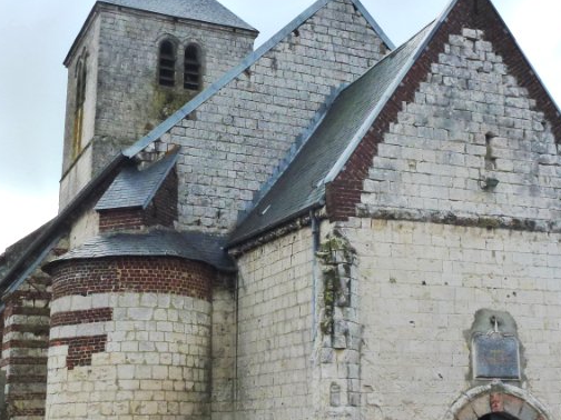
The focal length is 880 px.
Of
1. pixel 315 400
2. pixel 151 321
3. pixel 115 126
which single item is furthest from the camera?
pixel 115 126

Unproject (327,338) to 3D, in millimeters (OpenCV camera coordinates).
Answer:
(643, 1743, 11939)

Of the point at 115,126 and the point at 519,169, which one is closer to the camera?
the point at 519,169

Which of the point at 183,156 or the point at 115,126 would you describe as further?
the point at 115,126

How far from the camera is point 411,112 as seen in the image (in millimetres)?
13550

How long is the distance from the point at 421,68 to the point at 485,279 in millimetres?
3465

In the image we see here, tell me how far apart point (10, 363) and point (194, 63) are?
12325 mm

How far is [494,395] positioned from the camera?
41.9 feet

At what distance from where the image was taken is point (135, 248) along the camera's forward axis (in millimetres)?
14947

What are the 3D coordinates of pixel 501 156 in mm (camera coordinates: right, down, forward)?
(3546, -868, 14006)

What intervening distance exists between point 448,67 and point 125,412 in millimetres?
7586

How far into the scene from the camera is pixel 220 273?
15.5 meters

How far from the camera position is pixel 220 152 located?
1711 cm

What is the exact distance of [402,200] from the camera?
13.1m

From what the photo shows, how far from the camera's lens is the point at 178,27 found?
88.6 feet

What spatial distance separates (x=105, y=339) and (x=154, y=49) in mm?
13977

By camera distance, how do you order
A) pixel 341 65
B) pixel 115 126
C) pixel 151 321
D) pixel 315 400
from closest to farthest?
1. pixel 315 400
2. pixel 151 321
3. pixel 341 65
4. pixel 115 126

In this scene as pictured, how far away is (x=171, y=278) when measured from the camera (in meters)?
14.9

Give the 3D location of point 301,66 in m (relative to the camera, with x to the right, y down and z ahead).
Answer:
(0.43, -3.01, 18.45)

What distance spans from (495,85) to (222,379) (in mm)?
6736

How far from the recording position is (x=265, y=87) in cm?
1792

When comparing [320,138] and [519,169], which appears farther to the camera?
[320,138]

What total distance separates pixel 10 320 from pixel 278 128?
6.67 metres
